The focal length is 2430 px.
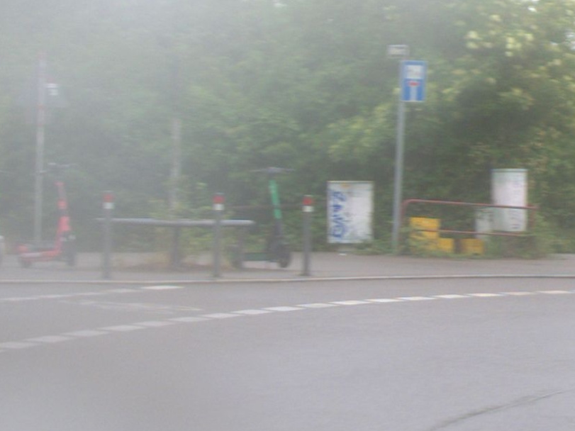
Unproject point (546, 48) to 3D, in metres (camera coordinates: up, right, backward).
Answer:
(2.67, 4.19, -39.12)

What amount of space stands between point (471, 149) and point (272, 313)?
17.2 metres

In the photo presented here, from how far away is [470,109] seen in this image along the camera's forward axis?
129 ft

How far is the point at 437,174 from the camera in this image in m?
39.9

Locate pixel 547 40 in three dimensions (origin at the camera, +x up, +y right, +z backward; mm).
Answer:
(2788, 4159, -38756)

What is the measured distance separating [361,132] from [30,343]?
2235 centimetres

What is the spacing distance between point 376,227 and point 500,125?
8.61ft

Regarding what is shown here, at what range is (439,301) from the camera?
25710 mm

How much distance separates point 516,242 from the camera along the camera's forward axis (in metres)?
38.2

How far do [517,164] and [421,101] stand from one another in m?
3.10

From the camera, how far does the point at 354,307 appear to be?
79.6 ft

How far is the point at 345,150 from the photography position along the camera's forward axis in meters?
40.6

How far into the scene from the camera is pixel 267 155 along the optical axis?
4169 cm

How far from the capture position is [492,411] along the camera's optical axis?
15.6 meters

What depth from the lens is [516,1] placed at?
4001 cm

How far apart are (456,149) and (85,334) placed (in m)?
21.0

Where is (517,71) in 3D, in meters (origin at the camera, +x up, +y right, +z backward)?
(2.32, 3.71, -39.27)
